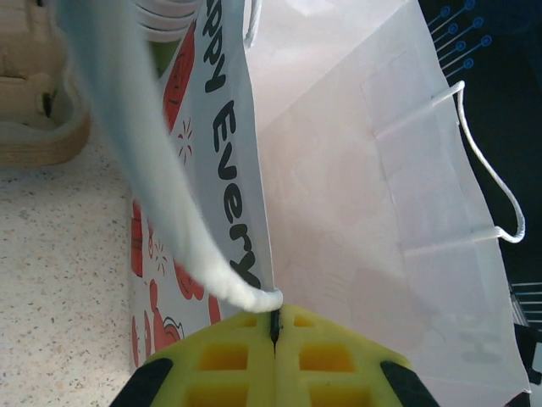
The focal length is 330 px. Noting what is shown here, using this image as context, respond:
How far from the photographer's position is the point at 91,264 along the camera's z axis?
300 millimetres

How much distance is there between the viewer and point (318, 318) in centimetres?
8.0

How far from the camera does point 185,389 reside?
0.184 ft

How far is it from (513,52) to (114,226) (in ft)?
2.20

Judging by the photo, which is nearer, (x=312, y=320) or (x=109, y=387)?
(x=312, y=320)

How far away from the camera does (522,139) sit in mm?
573

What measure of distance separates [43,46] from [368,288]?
0.30 m

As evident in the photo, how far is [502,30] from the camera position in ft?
1.83

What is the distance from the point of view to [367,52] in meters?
0.21

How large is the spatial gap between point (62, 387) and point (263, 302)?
0.926 ft

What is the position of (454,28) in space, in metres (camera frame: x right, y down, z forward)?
(0.347, -0.330, 0.616)

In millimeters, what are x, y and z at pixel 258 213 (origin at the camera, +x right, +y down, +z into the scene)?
(-3, 3, 93)

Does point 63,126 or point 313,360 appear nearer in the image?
point 313,360

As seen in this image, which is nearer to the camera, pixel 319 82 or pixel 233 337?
pixel 233 337

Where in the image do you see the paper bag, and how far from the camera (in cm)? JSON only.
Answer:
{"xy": [356, 220], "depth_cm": 21.0}

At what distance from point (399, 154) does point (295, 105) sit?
8.9 centimetres

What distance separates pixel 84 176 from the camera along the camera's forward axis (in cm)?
31.6

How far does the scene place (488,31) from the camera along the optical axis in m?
0.58
